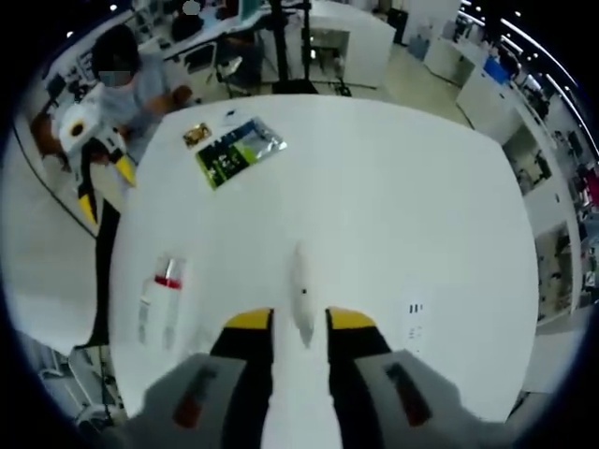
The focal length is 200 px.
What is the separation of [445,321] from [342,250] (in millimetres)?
232

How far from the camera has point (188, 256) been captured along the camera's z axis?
28.0 cm

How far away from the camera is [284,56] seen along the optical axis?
520 millimetres

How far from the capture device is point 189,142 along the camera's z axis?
36.6 centimetres

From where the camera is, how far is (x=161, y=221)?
0.302 metres

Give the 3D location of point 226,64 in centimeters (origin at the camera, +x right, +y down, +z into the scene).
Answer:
(-63.2, -135.6, 117.5)

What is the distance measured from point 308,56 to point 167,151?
1383 millimetres

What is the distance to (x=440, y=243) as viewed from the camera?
0.284 m

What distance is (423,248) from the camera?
28.3 cm

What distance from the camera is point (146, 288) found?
0.796 ft

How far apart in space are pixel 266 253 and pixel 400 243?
21.1cm

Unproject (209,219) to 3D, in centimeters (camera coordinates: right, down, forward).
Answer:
(-15.3, -0.5, 30.3)

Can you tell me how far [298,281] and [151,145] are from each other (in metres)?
0.494

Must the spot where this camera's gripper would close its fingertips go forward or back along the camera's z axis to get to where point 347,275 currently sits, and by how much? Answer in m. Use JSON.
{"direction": "forward", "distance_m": 0.144}

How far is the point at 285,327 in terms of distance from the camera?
24.6cm

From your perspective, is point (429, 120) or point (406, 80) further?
point (406, 80)

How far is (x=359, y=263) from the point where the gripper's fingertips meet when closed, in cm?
16.8

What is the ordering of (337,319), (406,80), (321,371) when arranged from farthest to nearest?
(406,80), (321,371), (337,319)

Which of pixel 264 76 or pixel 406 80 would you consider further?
pixel 406 80

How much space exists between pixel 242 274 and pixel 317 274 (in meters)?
0.109

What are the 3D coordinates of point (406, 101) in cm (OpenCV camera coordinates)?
(109.4, -125.4, 152.6)

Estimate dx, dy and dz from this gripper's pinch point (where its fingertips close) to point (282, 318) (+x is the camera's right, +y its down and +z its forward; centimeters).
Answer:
(-3.8, 8.0, 12.4)

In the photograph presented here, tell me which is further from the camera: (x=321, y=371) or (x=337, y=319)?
(x=321, y=371)

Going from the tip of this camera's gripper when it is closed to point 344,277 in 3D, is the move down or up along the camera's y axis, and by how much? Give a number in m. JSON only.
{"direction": "down", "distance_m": 0.024}

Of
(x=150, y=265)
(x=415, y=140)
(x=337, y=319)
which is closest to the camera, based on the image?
(x=337, y=319)

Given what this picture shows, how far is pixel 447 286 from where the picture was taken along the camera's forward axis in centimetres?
25.8

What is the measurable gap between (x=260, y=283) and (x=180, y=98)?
820mm
